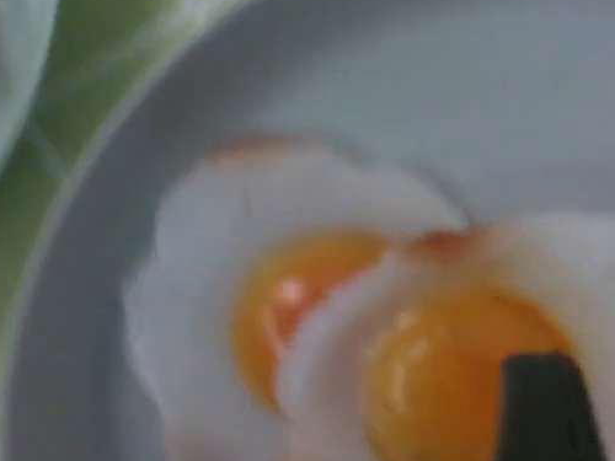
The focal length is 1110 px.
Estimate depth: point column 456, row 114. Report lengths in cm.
The camera depth at point column 456, row 114 is 21.4 cm.
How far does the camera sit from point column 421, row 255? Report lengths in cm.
Seen from the camera, point column 421, row 255 lies at a depth of 20.4 cm.
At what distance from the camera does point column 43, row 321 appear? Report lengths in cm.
Measured from the camera, point column 43, row 321 is 21.3 cm away.
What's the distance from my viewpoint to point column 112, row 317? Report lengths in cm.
The camera depth at point column 112, row 317 is 21.5 cm.
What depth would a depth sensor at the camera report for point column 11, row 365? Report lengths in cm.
The z-distance from the camera to point column 11, row 365 is 20.8 cm.
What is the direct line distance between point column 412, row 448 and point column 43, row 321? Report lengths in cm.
The straight-line distance between point column 412, row 448 and point column 43, row 321 is 7.3 cm.
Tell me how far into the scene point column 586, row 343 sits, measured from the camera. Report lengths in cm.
The range from the camera to point column 586, row 343 is 20.1 cm.
